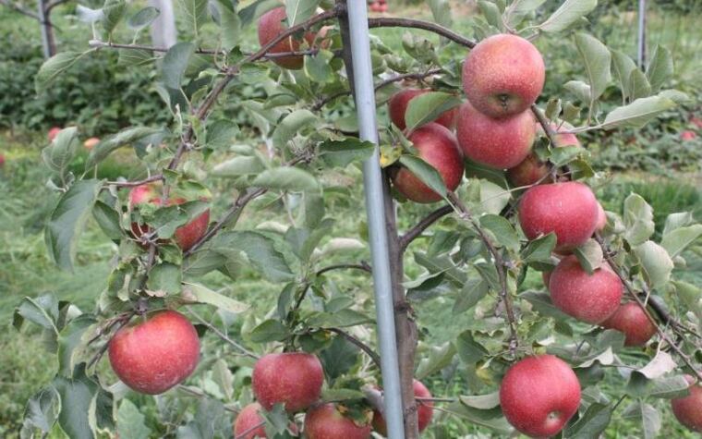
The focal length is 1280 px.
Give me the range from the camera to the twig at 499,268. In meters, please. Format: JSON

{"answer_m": 1.188}

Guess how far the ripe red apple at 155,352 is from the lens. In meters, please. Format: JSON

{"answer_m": 1.123}

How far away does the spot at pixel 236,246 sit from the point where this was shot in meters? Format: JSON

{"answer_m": 1.145}

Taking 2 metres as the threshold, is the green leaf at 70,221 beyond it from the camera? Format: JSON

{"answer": false}

